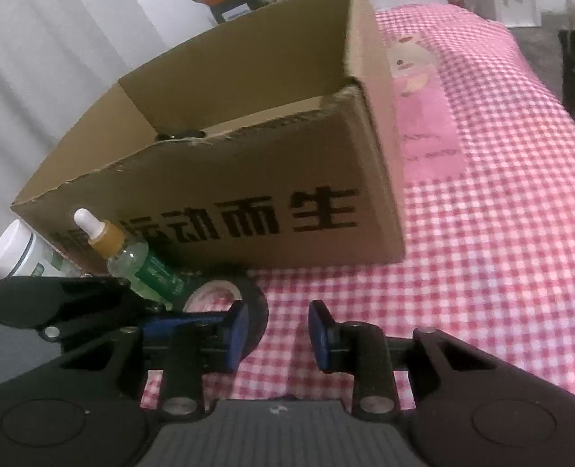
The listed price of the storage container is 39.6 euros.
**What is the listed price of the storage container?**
39.6 euros

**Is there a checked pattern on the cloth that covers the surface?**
Yes, the cloth has a checked pattern.

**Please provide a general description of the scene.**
An open brown cardboard box rests on a pink and white checked cloth. A small green bottle and a dark ring-shaped object are near the box, and black gripper parts occupy the lower part of the view.

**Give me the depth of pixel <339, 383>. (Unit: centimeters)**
Its depth is about 14.8 centimetres.

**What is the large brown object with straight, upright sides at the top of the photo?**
A cardboard box

